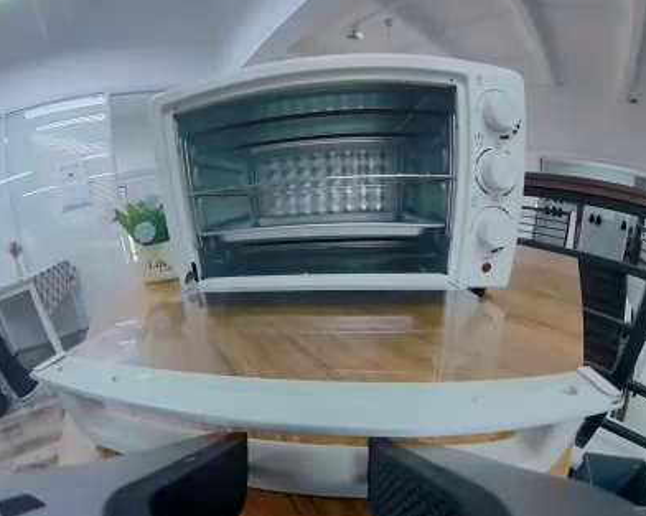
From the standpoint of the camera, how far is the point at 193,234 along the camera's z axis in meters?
0.30

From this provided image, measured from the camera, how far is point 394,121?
1.084 feet

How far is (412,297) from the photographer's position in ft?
0.96

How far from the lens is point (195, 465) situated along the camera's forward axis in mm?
60

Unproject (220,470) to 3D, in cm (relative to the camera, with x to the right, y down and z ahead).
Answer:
(-4.0, 8.0, 6.9)

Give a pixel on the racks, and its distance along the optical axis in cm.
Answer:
(322, 198), 50.5 cm

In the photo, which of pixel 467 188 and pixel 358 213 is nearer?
pixel 467 188

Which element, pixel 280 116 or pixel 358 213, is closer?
pixel 280 116

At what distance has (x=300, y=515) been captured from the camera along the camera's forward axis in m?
0.08

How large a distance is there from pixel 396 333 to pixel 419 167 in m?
0.30

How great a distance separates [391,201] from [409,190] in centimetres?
5.6

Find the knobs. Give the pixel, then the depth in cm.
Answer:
(498, 170), 23.0 cm

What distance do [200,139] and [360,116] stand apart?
0.21 m

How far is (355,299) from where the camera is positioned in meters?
0.29

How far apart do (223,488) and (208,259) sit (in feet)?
0.94

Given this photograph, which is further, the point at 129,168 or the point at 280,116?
the point at 129,168

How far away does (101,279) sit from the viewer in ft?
7.08

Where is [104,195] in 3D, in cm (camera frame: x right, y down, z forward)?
(-227.9, -77.5, 215.1)

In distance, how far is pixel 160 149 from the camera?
0.27m
